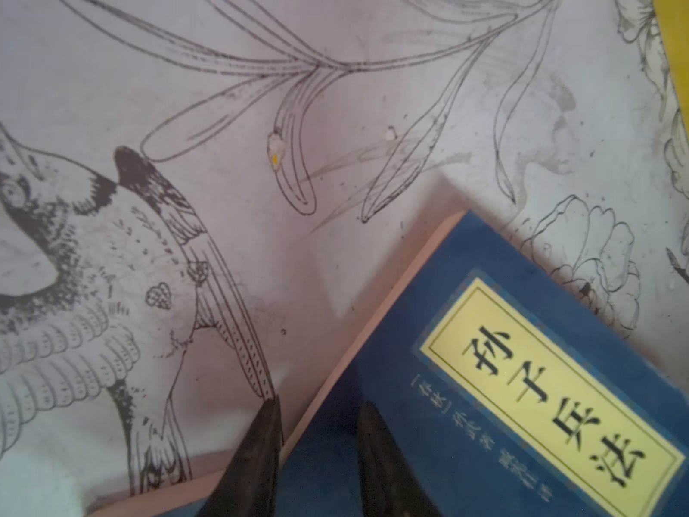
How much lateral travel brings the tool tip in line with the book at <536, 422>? right 7.7 centimeters
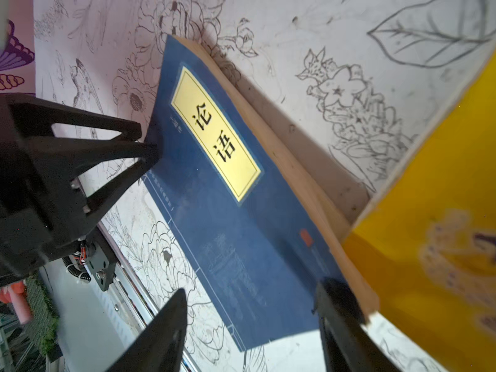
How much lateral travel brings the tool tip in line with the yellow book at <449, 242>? right 7.6 centimeters
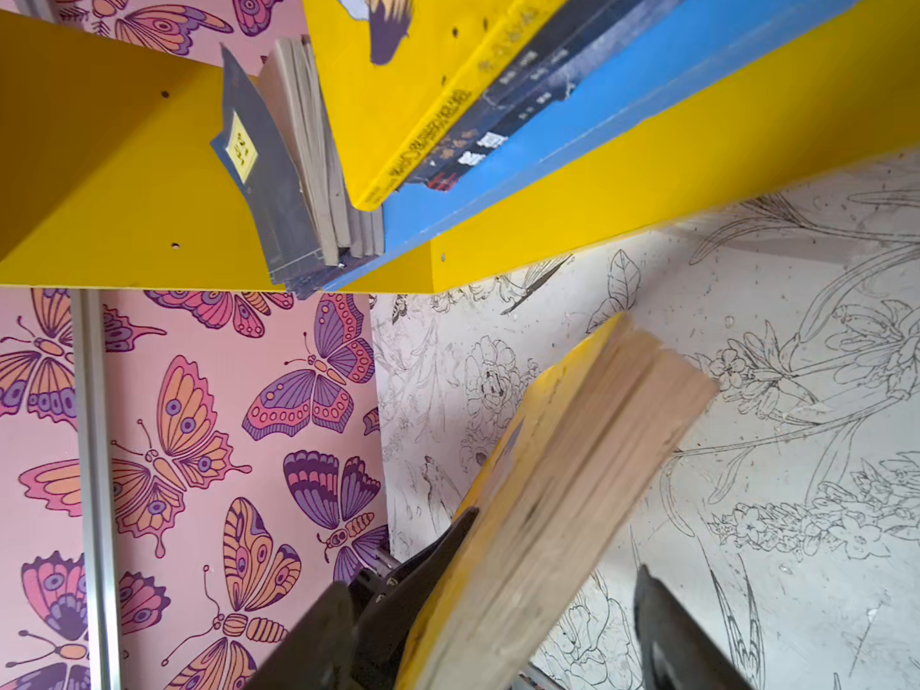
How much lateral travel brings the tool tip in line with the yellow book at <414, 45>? left 2.3 centimeters
